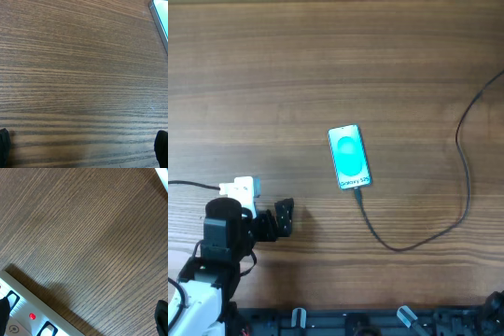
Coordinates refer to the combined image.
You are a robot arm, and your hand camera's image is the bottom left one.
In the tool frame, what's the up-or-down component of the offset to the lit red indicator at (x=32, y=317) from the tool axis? Down by 0.057 m
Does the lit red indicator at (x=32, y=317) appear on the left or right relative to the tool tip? Left
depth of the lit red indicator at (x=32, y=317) Approximately 0.158 m
